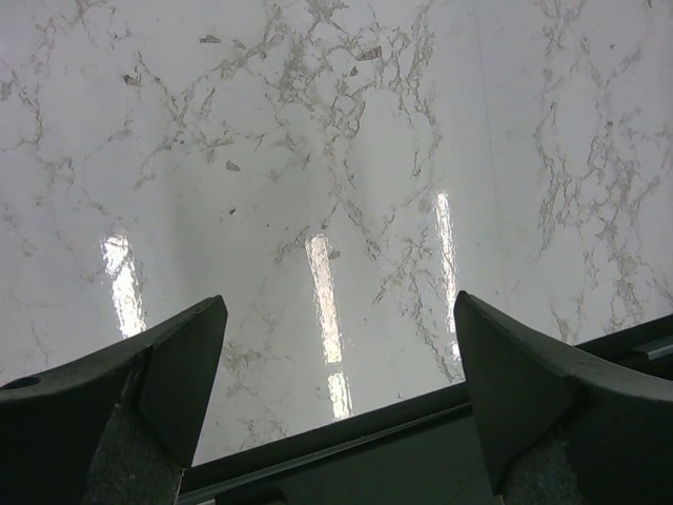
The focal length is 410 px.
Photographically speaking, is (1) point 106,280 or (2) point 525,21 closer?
(1) point 106,280

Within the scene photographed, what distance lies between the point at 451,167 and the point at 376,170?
7.4 cm

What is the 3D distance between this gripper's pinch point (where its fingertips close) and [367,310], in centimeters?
20.3

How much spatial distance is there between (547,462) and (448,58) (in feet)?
1.180

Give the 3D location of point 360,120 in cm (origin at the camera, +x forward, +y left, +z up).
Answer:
(33.8, -1.5, 11.0)

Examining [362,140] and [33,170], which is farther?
[362,140]

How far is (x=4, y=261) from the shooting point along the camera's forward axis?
0.259 meters

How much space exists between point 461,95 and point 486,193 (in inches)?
3.62

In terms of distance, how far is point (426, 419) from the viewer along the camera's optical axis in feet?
1.233

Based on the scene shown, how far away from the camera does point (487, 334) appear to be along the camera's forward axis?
0.115 m

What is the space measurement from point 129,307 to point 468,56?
1.152 feet

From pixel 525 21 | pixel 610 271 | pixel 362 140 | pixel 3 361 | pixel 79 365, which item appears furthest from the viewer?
pixel 610 271

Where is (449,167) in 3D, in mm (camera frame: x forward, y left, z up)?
(370, -96, 78)

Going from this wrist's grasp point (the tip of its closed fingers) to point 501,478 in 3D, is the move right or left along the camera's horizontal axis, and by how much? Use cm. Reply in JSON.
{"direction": "right", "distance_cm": 4.3}

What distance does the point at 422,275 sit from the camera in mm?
366

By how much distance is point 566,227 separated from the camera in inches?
16.64

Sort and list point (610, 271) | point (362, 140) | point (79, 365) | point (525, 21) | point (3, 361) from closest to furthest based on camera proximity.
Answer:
point (79, 365)
point (3, 361)
point (362, 140)
point (525, 21)
point (610, 271)

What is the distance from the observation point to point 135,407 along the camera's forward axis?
0.086 m

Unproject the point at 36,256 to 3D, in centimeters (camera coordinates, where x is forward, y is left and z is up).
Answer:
(26.5, 19.9, -0.1)

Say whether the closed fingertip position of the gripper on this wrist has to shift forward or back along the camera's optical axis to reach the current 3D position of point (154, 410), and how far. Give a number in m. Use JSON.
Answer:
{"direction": "back", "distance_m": 0.055}

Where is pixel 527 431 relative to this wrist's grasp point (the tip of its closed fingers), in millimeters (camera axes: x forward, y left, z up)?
(-59, -43, -21)

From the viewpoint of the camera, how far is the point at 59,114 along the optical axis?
10.45 inches

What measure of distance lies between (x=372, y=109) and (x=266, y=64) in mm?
91

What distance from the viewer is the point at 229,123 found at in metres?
0.303

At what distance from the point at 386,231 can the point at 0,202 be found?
270 millimetres

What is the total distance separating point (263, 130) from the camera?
31.1 centimetres

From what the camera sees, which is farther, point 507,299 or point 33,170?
point 507,299
